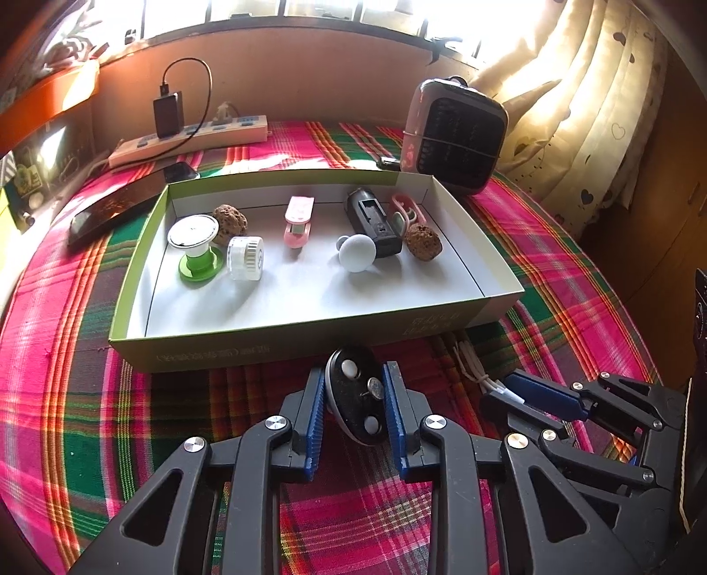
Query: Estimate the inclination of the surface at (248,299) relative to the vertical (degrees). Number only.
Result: 89
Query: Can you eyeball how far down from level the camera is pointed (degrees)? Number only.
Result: 48
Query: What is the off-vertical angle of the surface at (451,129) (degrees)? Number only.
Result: 7
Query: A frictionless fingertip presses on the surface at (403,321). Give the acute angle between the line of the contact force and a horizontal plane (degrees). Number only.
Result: 1
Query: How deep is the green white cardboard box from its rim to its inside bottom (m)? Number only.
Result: 0.035
